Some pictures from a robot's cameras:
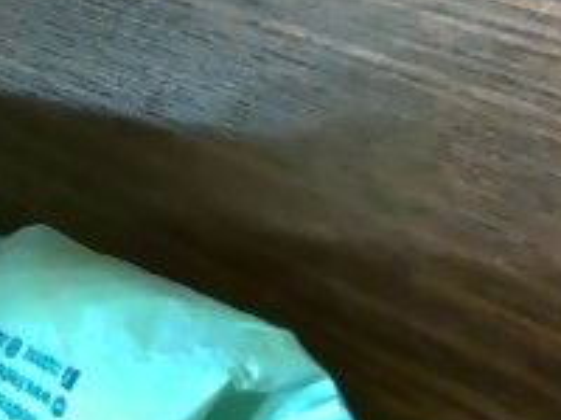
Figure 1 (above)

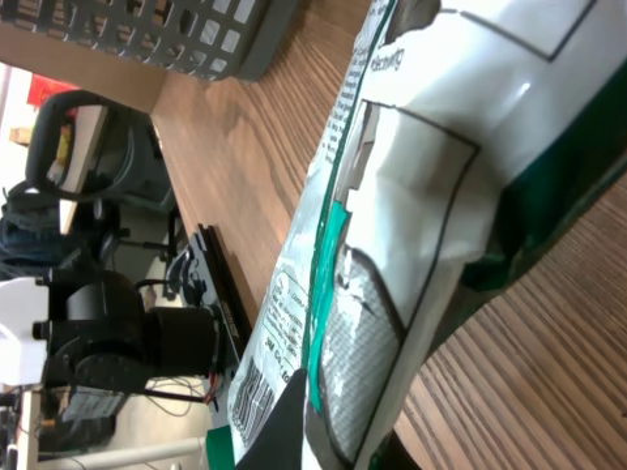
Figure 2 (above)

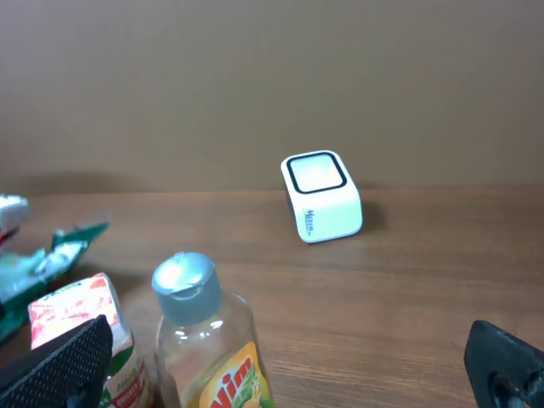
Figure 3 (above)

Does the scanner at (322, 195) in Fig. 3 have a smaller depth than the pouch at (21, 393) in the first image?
no
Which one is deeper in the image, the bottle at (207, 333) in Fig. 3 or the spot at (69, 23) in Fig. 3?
spot at (69, 23) in Fig. 3
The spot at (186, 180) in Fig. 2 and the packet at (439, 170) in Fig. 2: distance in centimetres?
58.6
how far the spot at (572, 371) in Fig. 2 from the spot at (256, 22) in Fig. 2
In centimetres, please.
39.9
